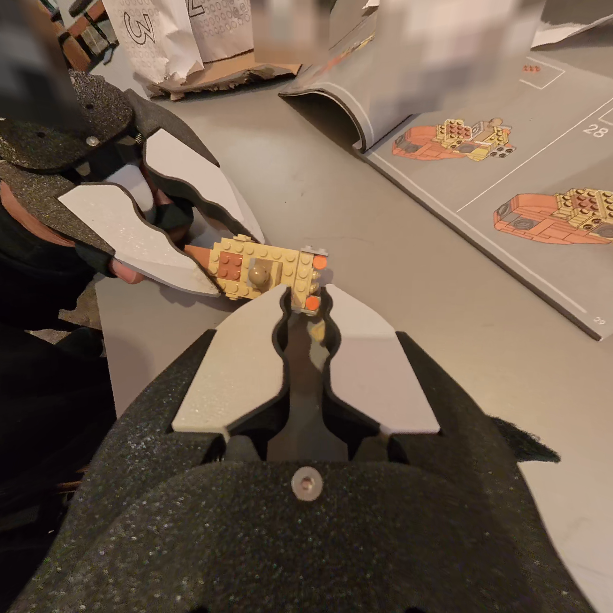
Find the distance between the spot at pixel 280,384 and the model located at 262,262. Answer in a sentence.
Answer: Going straight from the spot at pixel 280,384 to the model located at 262,262 covers 3.3 inches.
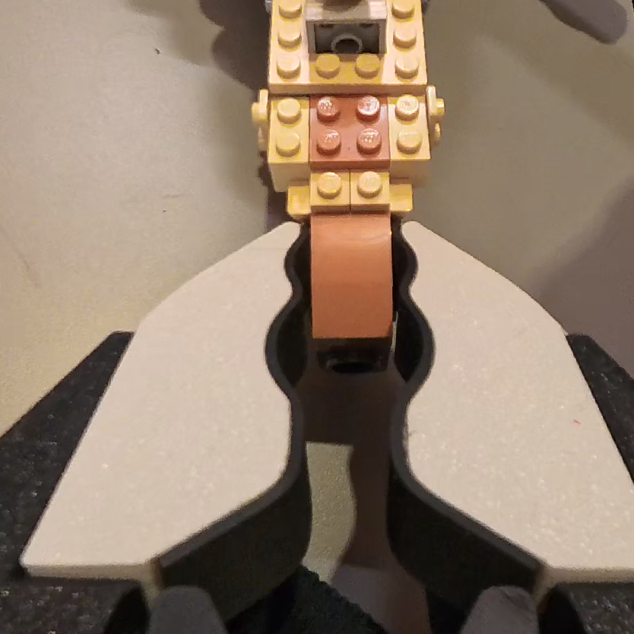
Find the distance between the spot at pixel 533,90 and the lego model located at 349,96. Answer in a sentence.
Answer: Going straight from the spot at pixel 533,90 to the lego model located at 349,96 covers 5.3 inches.
